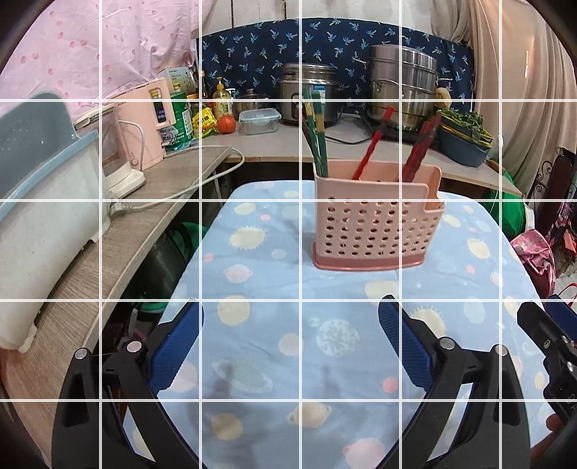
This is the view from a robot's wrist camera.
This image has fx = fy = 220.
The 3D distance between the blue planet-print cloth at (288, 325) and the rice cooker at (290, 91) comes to 78.2cm.
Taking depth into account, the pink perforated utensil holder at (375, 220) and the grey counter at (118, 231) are 41.2cm apart.
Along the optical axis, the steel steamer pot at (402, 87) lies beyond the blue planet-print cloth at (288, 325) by 28.5cm.
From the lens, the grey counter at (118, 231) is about 30.8cm away.
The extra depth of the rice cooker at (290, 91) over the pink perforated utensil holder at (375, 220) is 43.9cm.
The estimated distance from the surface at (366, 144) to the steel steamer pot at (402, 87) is 25.2cm.
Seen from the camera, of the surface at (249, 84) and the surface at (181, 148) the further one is the surface at (249, 84).
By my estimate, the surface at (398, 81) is 54.4cm from the camera.
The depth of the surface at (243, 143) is 66.3cm.
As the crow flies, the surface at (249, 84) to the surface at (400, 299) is 116.0cm.
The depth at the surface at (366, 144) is 64.7cm.
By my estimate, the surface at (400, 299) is 26.9cm from the camera.
